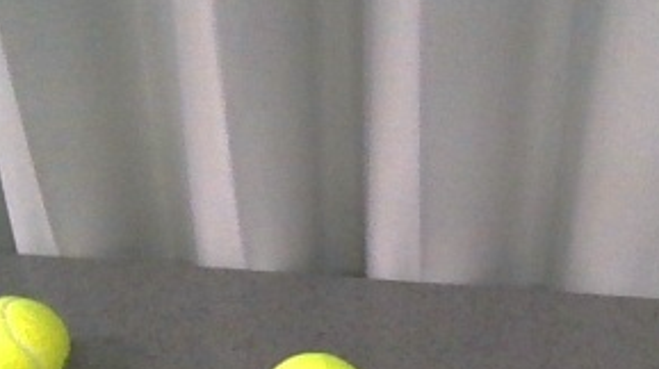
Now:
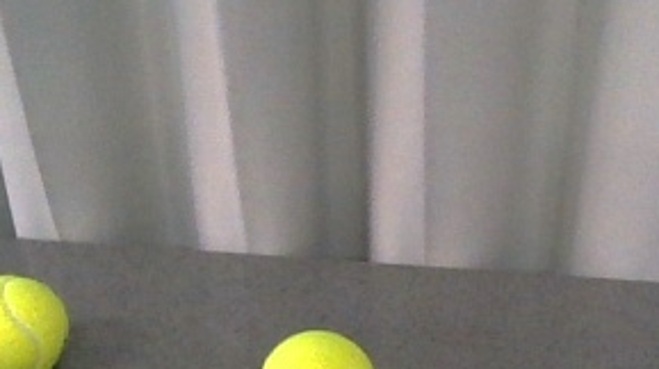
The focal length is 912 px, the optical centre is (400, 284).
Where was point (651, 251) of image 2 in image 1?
[643, 267]
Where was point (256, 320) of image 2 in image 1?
[254, 337]
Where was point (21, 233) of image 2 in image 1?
[22, 248]
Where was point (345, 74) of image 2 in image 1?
[342, 92]
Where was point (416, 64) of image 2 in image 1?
[412, 84]
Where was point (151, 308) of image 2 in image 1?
[150, 324]
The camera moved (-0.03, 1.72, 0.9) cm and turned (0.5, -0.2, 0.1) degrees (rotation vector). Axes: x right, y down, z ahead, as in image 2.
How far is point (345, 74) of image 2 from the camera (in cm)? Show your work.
Same point in image 1: (342, 92)
Lens distortion: small
With the camera's turn undone = (342, 92) rotated by (-0.5, 0.2, -0.1) degrees = (345, 100)
Disparity in y = 100 - 74 = 26 px
Pixels from centre = 100 - 284 = -184 px
Depth = (focal length * move down - pixels from centre * move ahead) / disparity = (912 * 1.72 - (-184) * 0.9) / 26 = (1568.64 - (-165.6)) / 26 = 1734.24 / 26 = 66.7 cm
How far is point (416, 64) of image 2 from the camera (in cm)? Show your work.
Same point in image 1: (412, 84)
Lens distortion: small
With the camera's turn undone = (412, 84) rotated by (-0.5, 0.2, -0.1) degrees = (415, 92)
Disparity in y = 92 - 64 = 28 px
Pixels from centre = 92 - 284 = -192 px
Depth = (focal length * move down - pixels from centre * move ahead) / disparity = (912 * 1.72 - (-192) * 0.9) / 28 = (1568.64 - (-172.8)) / 28 = 1741.44 / 28 = 62.2 cm
